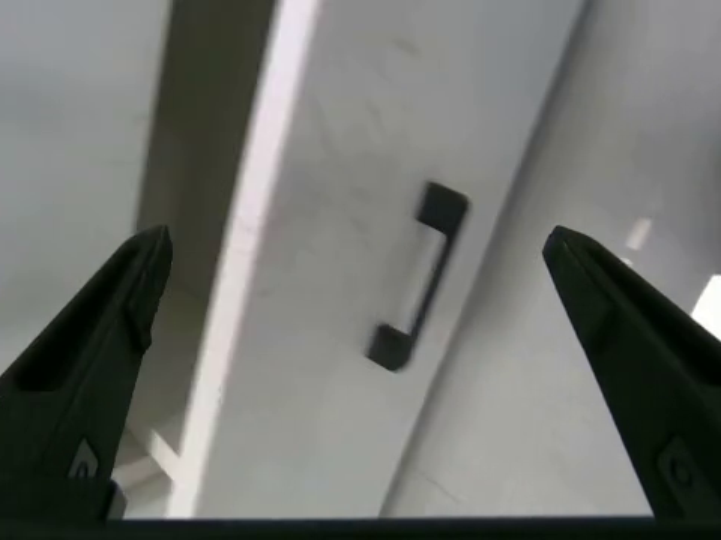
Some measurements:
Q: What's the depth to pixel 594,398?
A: Pixel 594,398 sits about 0.299 m away.
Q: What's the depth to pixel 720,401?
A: Pixel 720,401 sits about 0.082 m away.
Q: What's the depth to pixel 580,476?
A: Pixel 580,476 sits about 0.306 m away.
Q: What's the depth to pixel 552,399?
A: Pixel 552,399 sits about 0.311 m away.
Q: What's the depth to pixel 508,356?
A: Pixel 508,356 sits about 0.322 m away.
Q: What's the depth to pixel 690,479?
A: Pixel 690,479 sits about 0.085 m away.
